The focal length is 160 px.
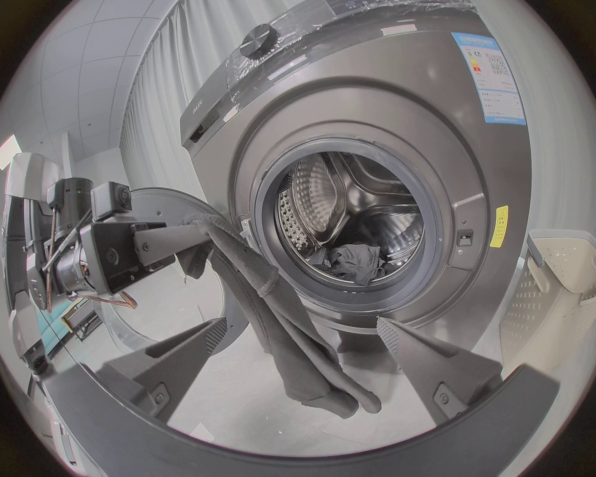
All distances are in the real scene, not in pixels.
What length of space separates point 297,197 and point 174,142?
1.374m

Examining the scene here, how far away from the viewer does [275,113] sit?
7.84 inches

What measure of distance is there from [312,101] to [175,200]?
0.968 feet

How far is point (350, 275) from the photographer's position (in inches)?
14.98

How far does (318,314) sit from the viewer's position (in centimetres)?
36.8

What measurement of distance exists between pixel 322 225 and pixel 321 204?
0.295 ft

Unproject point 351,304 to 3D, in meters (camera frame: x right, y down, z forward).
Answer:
(0.109, 0.137, 0.309)

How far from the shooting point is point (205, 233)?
11.5 centimetres

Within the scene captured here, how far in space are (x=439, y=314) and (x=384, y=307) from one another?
10.2 cm

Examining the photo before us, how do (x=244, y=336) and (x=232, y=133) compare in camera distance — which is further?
(x=244, y=336)

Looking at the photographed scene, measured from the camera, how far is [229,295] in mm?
343

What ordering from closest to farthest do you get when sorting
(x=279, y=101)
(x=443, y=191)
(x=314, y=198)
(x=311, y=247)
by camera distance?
(x=443, y=191)
(x=279, y=101)
(x=314, y=198)
(x=311, y=247)

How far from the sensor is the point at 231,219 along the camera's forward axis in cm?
35.4

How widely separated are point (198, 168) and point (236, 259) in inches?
13.86

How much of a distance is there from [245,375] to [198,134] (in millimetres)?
797

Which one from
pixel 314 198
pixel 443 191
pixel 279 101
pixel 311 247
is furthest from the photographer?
pixel 311 247

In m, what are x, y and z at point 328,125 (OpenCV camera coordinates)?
(0.038, -0.145, 0.180)

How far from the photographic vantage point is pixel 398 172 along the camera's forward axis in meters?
0.164

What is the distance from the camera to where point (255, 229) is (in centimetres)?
34.0

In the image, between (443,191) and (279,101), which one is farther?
(279,101)

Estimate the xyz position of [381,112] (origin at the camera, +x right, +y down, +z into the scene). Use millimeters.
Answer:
(94, -142, 142)

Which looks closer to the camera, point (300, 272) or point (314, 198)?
point (300, 272)

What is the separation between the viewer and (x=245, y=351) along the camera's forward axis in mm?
606
